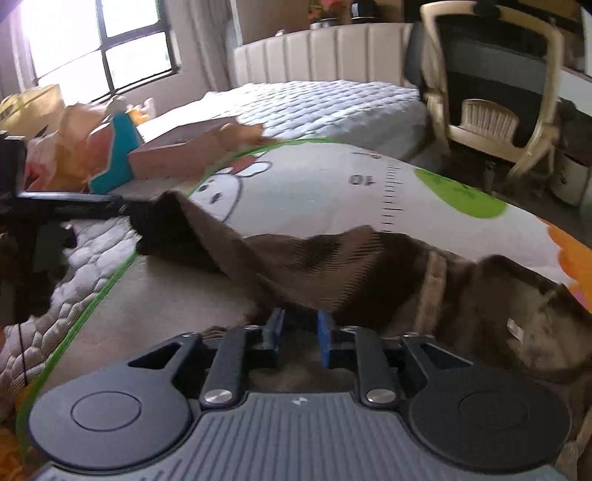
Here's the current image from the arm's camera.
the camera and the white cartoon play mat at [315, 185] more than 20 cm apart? yes
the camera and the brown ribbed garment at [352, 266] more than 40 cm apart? no
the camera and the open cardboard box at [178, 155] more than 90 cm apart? no
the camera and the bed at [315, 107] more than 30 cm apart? yes
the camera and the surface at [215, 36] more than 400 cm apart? no
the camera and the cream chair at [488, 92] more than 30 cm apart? yes
